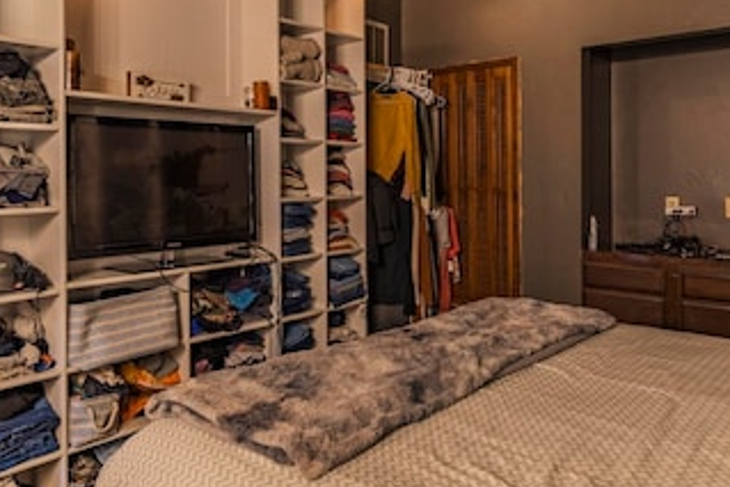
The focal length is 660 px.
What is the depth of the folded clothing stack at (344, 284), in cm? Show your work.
Edges: (347, 255), (346, 304)
Real span ≈ 25.7 cm
Apparent span = √((347 - 346)² + (304 - 255)²) = 49 px
Distance from the camera = focal length × real span / apparent span = 660 × 25.7 / 49 = 346.2 cm
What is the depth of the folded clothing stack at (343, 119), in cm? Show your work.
Edges: (341, 91), (341, 141)
Real span ≈ 26.4 cm
Apparent span = 141 - 91 = 50 px
Distance from the camera = focal length × real span / apparent span = 660 × 26.4 / 50 = 348.5 cm
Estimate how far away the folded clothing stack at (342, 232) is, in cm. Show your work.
Edges: (342, 209), (342, 252)
Real span ≈ 22.9 cm
Apparent span = 252 - 209 = 43 px
Distance from the camera = focal length × real span / apparent span = 660 × 22.9 / 43 = 351.5 cm
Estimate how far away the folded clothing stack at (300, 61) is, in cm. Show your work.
Edges: (301, 36), (301, 81)
Real span ≈ 21.9 cm
Apparent span = 81 - 36 = 45 px
Distance from the camera = focal length × real span / apparent span = 660 × 21.9 / 45 = 321.2 cm
